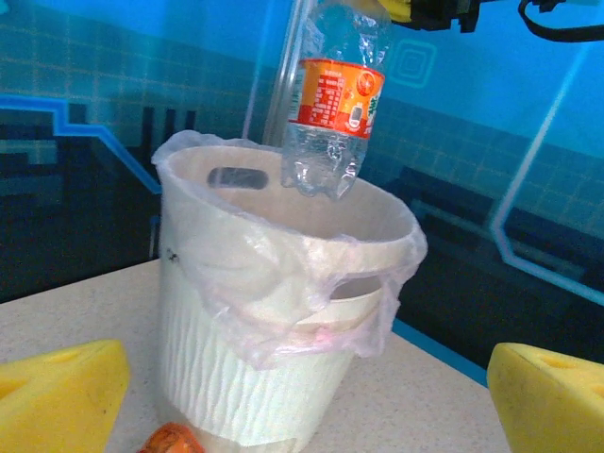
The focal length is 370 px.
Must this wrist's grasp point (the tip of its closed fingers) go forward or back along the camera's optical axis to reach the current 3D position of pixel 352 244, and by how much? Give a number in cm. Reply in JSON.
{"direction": "forward", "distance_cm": 18.5}

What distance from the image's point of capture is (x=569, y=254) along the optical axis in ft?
1.920

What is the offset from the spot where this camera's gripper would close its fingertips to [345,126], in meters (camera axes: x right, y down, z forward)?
(0.028, -0.099, 0.149)

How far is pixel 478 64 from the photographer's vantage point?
607mm

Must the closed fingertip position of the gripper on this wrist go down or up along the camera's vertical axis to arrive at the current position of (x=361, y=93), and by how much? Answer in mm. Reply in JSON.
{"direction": "up", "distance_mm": 120}

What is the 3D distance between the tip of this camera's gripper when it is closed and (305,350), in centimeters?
20.5

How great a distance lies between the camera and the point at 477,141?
632 millimetres

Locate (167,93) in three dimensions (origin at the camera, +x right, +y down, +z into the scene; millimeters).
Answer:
(-225, -221, 612)

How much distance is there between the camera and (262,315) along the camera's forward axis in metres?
0.271

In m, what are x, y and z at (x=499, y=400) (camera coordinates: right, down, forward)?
(0.048, 0.043, 0.089)

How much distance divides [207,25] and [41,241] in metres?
0.434

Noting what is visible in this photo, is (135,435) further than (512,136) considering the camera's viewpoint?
No

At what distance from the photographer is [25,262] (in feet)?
1.762

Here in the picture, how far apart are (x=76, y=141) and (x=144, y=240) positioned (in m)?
0.230

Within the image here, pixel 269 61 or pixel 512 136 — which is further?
pixel 269 61

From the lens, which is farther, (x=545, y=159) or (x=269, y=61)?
(x=269, y=61)

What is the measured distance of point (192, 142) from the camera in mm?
406

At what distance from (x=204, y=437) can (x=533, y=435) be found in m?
0.378

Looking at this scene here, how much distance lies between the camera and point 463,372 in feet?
2.197

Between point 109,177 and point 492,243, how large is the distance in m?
0.659

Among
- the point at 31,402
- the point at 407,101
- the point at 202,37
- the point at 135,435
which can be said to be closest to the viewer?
the point at 31,402

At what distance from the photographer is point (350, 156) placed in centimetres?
24.8

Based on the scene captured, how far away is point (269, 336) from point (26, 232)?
45.3 cm

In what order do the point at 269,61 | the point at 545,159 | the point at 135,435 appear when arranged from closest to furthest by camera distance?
1. the point at 135,435
2. the point at 545,159
3. the point at 269,61

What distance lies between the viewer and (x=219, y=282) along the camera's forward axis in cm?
28.6

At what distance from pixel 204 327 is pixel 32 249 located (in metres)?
0.385

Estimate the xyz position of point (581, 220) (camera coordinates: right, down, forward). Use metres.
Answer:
(0.438, -0.009, 0.568)
